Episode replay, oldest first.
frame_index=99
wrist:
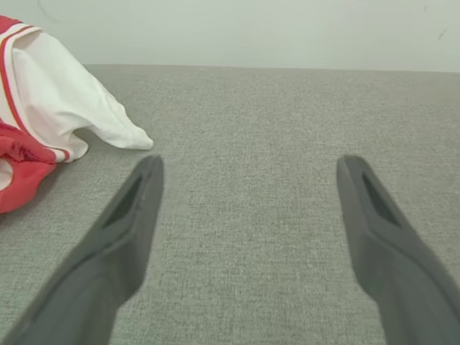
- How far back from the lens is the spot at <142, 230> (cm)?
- Looks like 8.9 centimetres.
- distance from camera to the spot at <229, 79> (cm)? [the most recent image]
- Somewhere near 43.9 centimetres.
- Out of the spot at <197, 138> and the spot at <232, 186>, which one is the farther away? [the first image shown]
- The spot at <197, 138> is farther.
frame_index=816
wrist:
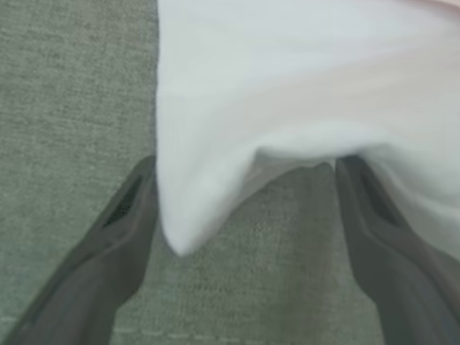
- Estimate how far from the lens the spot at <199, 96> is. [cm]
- Roughly 11.7 centimetres.
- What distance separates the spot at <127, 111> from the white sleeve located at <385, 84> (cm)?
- It's about 7.2 centimetres.
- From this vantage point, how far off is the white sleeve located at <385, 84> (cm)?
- I'd estimate 12.1 centimetres.
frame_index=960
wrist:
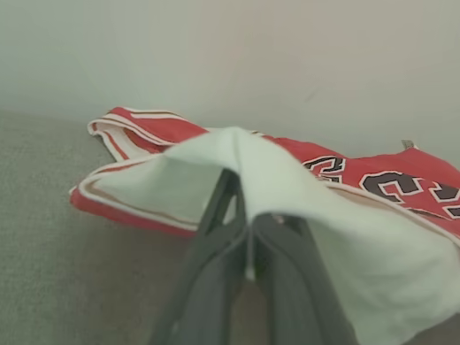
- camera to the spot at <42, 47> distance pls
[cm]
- Its depth is about 45.0 centimetres.
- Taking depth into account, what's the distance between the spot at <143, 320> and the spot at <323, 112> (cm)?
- Straight line: 40.6 centimetres.
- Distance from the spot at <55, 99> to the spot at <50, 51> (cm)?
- Somewhere around 5.6 centimetres.
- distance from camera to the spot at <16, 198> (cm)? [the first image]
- Around 26.2 centimetres.
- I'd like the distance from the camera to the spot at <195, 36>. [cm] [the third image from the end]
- Maybe 64.4 centimetres.
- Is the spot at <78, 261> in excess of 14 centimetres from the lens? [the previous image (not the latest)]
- No.
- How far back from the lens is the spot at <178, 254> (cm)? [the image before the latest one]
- Close to 10.9 centimetres.
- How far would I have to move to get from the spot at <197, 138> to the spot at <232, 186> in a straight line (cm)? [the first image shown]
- About 6.6 centimetres.
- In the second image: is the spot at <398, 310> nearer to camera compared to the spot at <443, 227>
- Yes.
